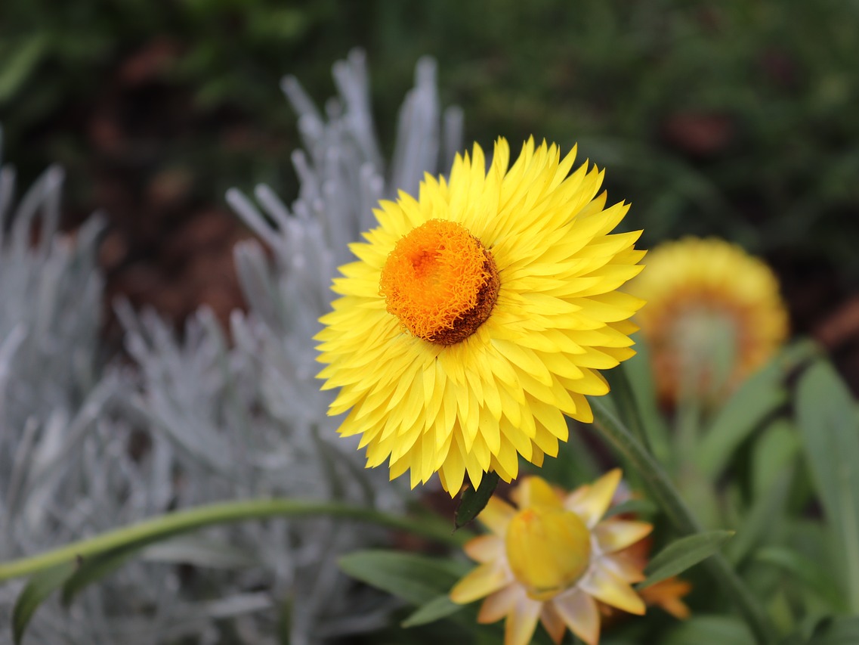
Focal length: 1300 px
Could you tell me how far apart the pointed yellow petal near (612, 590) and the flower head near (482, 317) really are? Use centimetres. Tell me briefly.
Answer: Best guess: 5.7 cm.
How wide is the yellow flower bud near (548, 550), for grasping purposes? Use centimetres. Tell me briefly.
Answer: Approximately 1.5 cm.
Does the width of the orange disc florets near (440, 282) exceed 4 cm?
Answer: No
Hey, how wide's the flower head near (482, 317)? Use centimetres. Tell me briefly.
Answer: 5.8 cm, roughly.
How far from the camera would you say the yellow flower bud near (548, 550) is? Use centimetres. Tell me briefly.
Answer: About 22.7 cm from the camera.
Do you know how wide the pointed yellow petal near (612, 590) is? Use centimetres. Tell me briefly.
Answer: About 0.5 cm across.
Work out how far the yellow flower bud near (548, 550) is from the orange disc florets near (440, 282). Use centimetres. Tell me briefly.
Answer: Around 5.4 cm, point to point.
